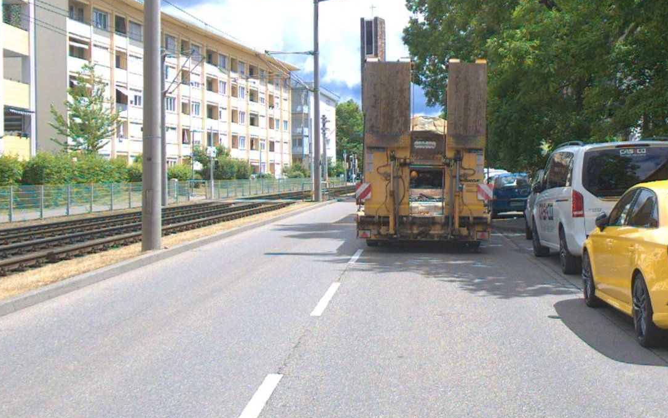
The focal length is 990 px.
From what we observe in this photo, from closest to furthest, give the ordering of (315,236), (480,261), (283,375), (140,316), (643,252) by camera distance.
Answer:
(283,375) < (643,252) < (140,316) < (480,261) < (315,236)

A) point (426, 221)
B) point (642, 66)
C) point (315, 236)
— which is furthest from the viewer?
point (315, 236)

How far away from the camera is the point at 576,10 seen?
23649 millimetres

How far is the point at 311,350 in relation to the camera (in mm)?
8601

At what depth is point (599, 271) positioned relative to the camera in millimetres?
10834

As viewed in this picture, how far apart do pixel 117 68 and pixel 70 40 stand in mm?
5885

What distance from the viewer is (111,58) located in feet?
260

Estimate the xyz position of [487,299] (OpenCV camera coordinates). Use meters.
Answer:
(1.87, 1.05, 12.03)

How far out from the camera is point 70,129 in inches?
2838

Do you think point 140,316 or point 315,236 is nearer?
point 140,316

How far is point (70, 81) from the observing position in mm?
72164

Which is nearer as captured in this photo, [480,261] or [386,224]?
[480,261]

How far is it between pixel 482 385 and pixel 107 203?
117ft

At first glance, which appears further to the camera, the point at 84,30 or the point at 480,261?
the point at 84,30

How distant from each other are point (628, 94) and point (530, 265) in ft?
27.4

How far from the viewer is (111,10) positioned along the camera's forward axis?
78761 mm

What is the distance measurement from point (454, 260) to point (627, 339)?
26.4ft

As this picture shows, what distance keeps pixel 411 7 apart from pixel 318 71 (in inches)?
470

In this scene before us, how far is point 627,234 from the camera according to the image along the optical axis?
30.7ft

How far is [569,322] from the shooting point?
32.9 ft

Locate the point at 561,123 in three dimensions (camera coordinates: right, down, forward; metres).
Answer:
(6.50, -2.31, 27.81)

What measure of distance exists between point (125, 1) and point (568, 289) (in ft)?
234

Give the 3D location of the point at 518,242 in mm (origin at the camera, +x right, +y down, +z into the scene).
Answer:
(3981, 695, 21150)
